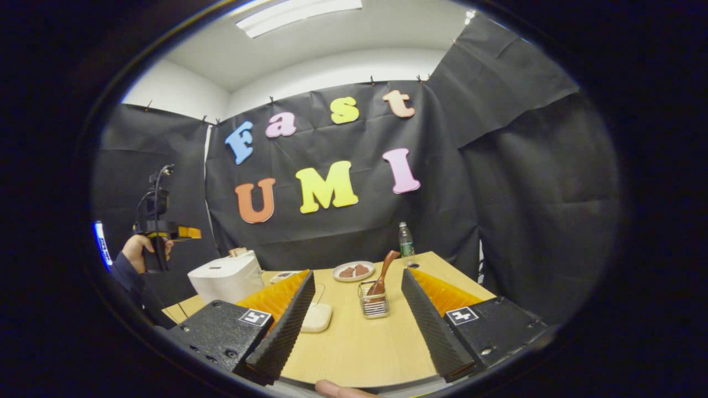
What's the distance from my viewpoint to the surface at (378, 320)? 392 millimetres
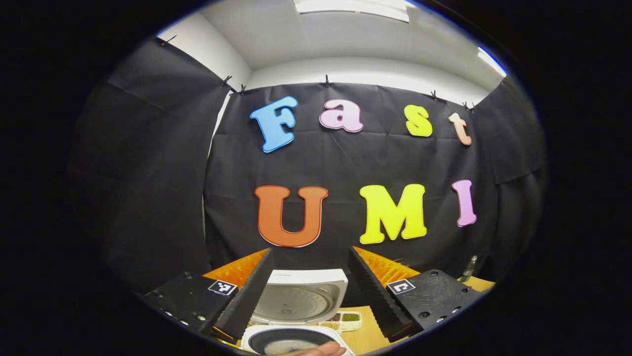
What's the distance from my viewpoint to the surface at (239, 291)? 62 millimetres
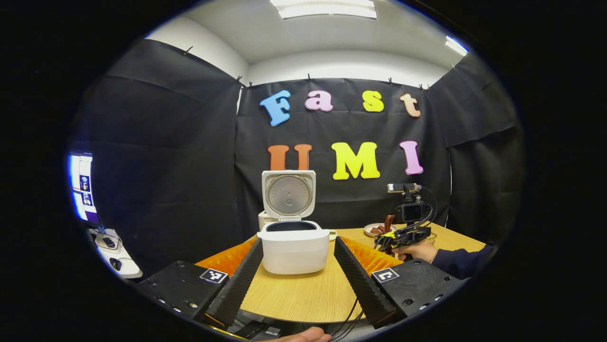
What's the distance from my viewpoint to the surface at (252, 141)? 1041 millimetres
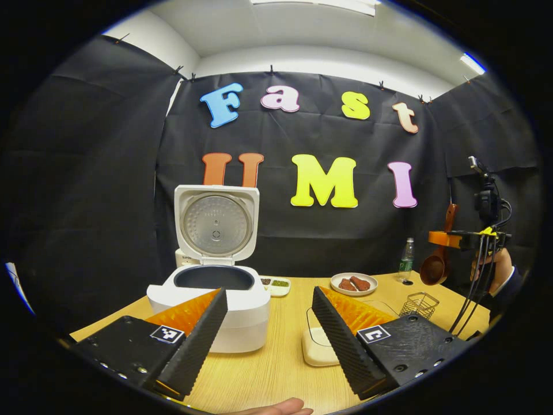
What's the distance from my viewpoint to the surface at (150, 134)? 706 millimetres
